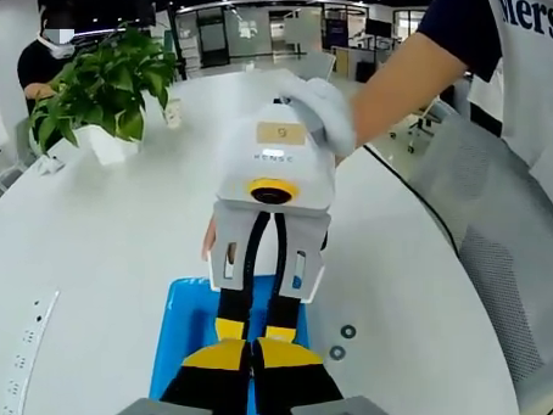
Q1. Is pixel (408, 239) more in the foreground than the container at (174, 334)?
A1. no

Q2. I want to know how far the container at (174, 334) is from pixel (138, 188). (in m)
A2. Looks like 0.352 metres.

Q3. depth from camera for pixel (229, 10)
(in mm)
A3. 4607 millimetres, roughly.

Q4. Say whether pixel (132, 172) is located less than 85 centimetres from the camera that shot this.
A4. yes

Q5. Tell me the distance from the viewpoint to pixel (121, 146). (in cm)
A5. Around 53.6 centimetres.

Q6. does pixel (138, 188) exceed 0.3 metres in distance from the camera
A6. yes

